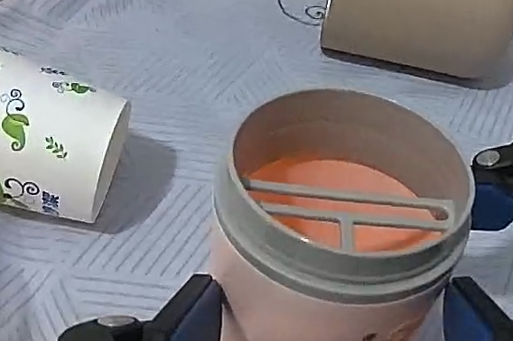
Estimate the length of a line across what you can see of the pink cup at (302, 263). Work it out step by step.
Physical span ≈ 5.2 cm
Endpoints: (215, 215), (418, 327)
Span in the image = sqrt((418 - 215)^2 + (327 - 215)^2) = 232 px
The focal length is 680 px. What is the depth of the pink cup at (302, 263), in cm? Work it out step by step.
Depth = focal length * physical span / span in the image = 680 * 5.2 / 232 = 15.2 cm
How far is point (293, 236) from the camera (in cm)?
13.1
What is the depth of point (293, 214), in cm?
14.9
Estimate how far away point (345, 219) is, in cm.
15.0
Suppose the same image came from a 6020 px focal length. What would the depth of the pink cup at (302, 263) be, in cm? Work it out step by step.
Depth = focal length * physical span / span in the image = 6020 * 5.2 / 232 = 134.9 cm
